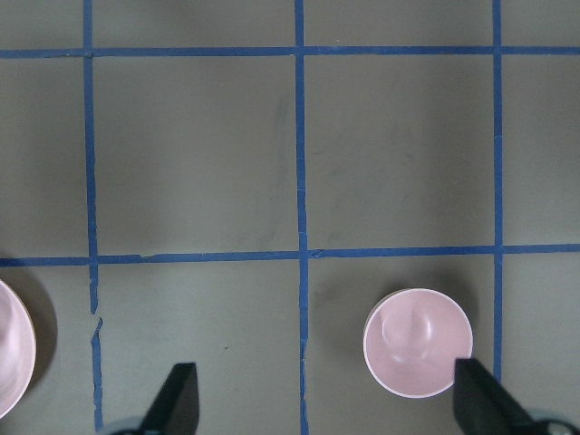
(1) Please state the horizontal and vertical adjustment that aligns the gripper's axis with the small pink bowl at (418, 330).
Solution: 13.6 cm to the right, 11.0 cm down.
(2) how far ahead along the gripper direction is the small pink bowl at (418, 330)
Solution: 33.3 cm.
